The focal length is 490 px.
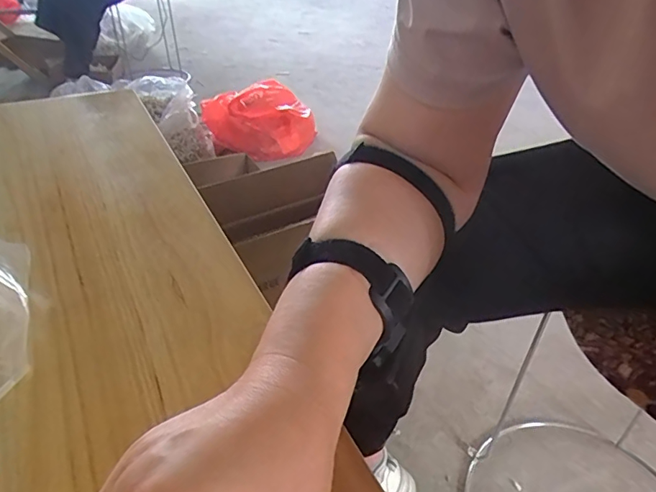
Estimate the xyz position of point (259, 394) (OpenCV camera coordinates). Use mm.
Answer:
(-29, 63, 206)

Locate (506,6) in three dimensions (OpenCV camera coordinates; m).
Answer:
(0.091, -0.122, 0.247)

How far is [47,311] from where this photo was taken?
1.120 ft

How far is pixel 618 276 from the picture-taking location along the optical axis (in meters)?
0.445

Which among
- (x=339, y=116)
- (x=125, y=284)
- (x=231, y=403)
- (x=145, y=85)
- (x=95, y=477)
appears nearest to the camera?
(x=231, y=403)

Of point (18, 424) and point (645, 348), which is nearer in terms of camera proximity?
point (18, 424)

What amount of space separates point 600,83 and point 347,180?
0.156 metres

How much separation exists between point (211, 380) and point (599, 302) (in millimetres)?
370

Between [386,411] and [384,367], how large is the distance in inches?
0.97

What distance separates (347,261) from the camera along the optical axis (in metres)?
0.270

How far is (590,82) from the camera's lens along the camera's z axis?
0.236 metres

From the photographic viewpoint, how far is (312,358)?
0.727 ft

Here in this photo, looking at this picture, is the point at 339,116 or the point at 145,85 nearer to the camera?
the point at 145,85

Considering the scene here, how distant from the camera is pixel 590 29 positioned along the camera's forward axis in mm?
220

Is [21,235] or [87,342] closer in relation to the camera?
[87,342]

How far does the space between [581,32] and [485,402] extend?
2.617 feet

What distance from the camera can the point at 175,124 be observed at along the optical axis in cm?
144.9

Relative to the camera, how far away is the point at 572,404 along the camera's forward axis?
88.3 cm

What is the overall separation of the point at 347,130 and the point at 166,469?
1769mm

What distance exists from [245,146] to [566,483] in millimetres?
1191

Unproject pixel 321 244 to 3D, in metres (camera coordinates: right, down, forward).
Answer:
(-0.004, -0.001, 0.283)

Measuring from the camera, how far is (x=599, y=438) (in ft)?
2.718

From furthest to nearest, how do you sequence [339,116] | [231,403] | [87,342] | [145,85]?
[339,116]
[145,85]
[87,342]
[231,403]
